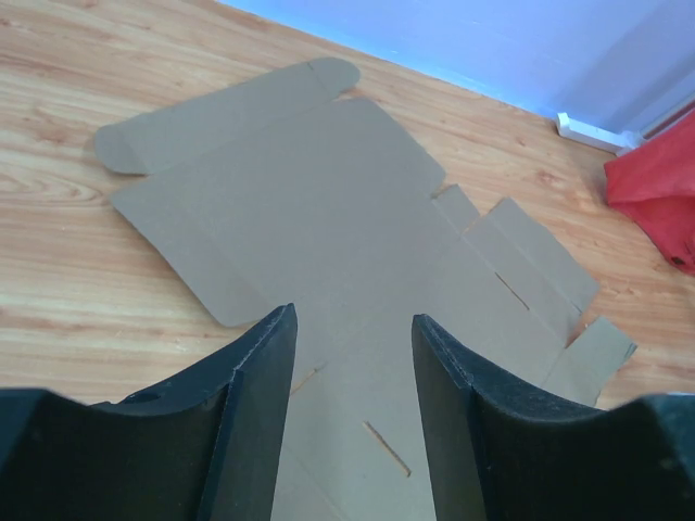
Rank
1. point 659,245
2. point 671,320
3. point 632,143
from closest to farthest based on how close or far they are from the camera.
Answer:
1. point 671,320
2. point 659,245
3. point 632,143

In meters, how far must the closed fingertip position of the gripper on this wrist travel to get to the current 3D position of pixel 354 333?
0.262

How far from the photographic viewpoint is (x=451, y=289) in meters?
0.480

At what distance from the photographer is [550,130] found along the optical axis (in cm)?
73.5

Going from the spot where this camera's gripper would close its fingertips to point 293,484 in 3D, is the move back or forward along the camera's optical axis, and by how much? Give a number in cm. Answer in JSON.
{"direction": "forward", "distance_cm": 17.7}

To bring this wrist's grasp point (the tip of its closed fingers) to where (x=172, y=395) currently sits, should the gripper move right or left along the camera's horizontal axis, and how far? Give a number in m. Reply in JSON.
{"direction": "left", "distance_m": 0.031}

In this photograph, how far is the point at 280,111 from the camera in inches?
19.82

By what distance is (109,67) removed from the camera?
1.431ft

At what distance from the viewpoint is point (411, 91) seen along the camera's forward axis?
0.625 m

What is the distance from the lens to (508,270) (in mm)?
531

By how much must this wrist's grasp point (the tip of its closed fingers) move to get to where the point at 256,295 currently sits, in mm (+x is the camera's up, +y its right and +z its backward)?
(-10, -88, -236)

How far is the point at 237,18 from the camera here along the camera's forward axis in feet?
1.799

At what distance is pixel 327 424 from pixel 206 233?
203 mm

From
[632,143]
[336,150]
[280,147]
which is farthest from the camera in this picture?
[632,143]

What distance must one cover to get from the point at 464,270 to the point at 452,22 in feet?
1.237

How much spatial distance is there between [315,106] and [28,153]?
30.4cm

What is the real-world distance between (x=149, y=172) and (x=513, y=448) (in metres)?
0.421

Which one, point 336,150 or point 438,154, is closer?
point 336,150

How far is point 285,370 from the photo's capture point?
128 mm

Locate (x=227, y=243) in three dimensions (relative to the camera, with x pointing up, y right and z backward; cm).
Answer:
(1.9, -11.9, -39.8)

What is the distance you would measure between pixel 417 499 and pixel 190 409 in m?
0.355

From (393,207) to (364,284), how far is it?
11.6 cm

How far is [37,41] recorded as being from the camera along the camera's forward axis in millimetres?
418

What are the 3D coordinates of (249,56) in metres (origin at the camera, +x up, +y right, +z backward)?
(0.259, -0.131, -0.526)

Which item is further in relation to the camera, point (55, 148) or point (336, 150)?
point (336, 150)

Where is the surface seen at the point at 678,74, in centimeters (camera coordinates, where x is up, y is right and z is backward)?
(32.1, 54.6, -70.7)
